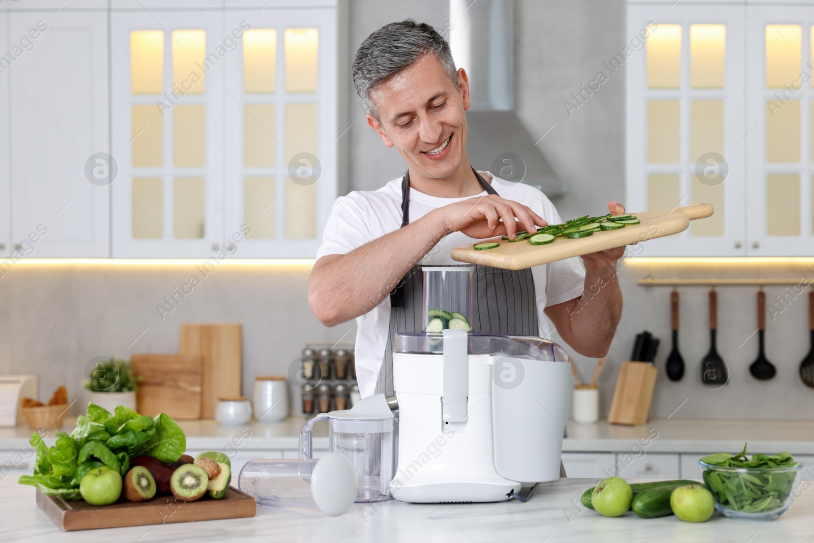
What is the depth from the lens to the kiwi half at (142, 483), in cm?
102.7
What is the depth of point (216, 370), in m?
2.980
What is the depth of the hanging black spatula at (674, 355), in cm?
289.1
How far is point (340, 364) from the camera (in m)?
2.865
